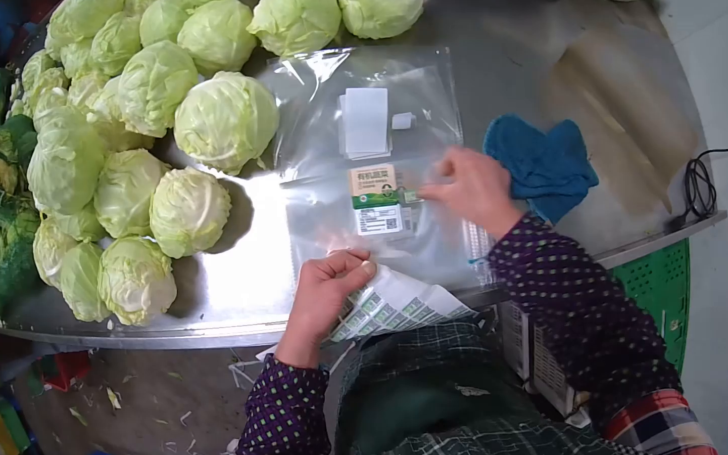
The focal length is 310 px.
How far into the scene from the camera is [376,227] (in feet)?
1.348

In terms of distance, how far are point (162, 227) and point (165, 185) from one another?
5.2cm

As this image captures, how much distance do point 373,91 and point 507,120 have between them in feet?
0.719

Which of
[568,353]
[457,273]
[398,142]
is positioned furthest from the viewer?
[398,142]

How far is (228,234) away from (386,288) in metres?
0.255

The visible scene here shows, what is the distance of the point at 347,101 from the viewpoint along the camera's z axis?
38.1cm

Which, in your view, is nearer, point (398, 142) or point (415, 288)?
point (415, 288)

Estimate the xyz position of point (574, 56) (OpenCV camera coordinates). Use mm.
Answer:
(398, -338, 432)

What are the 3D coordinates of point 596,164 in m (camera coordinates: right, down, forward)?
(0.416, -0.116, 0.438)

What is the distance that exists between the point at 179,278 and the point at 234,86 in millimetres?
300

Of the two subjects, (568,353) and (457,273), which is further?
(457,273)

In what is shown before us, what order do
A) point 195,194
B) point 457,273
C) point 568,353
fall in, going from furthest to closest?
point 457,273 > point 195,194 > point 568,353

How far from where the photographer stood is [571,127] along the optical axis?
16.47 inches

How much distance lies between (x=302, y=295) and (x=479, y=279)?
244 millimetres

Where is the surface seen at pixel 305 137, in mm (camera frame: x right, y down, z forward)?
(-84, -126, 421)

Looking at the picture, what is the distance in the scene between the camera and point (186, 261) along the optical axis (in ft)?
1.406

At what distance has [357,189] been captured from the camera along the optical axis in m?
0.404

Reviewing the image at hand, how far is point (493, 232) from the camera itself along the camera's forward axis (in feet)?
1.075

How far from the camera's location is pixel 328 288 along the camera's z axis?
32.6 cm

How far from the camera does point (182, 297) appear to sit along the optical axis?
42.9 cm

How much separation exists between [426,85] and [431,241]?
0.237m

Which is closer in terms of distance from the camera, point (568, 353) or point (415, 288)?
point (568, 353)

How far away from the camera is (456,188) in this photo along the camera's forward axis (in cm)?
35.9
